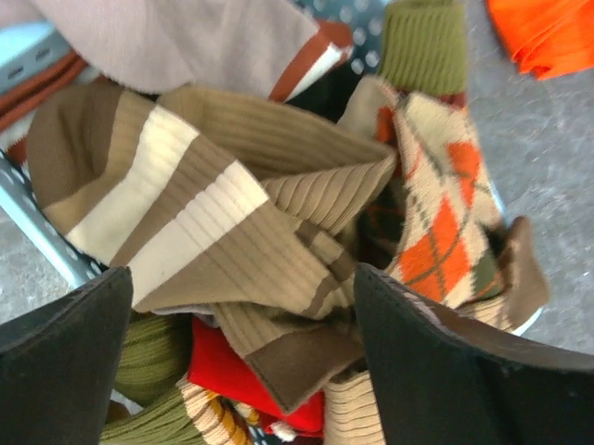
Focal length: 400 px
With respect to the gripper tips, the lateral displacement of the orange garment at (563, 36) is 27 cm right.
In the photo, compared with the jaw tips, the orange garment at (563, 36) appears higher.
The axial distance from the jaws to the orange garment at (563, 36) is 25 cm.
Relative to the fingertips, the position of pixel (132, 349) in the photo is lower.
